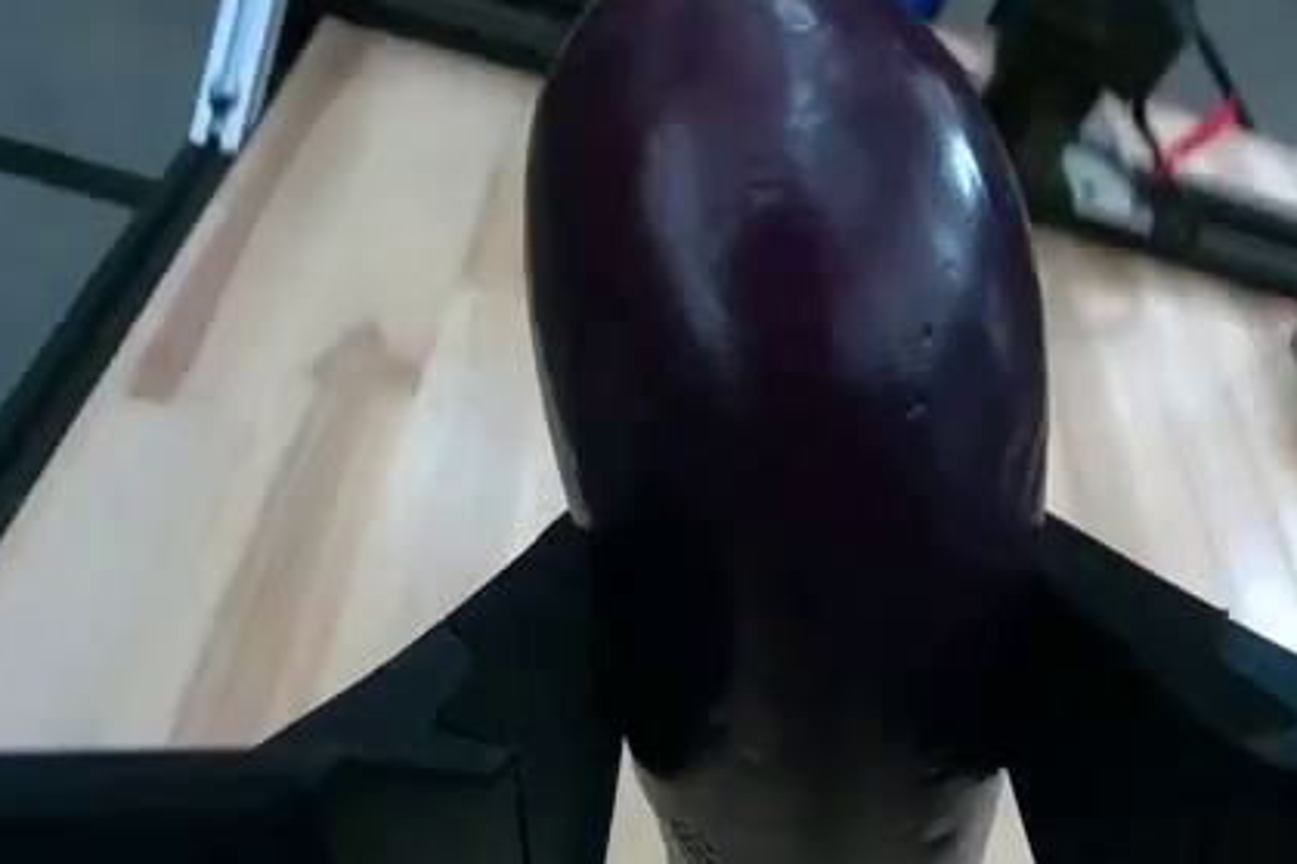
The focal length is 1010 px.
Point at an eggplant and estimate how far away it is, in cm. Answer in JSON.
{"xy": [784, 305], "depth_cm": 6.7}
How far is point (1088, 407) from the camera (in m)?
0.474
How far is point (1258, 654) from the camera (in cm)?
6.9
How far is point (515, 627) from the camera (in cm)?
7.4
